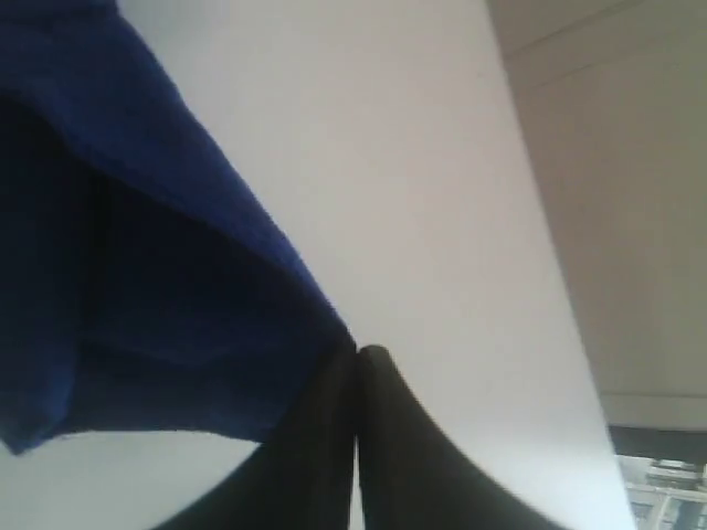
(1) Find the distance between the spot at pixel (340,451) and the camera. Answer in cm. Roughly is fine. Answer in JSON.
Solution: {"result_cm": 8}
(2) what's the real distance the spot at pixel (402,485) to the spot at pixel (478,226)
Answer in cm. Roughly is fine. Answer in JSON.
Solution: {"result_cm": 36}
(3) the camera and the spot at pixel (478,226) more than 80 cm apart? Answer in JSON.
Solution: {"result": false}
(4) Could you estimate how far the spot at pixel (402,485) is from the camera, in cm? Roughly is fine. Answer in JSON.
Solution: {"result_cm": 7}
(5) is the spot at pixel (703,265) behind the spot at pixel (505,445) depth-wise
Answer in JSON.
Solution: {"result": true}
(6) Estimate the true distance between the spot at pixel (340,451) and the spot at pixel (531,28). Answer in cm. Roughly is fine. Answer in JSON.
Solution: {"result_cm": 80}
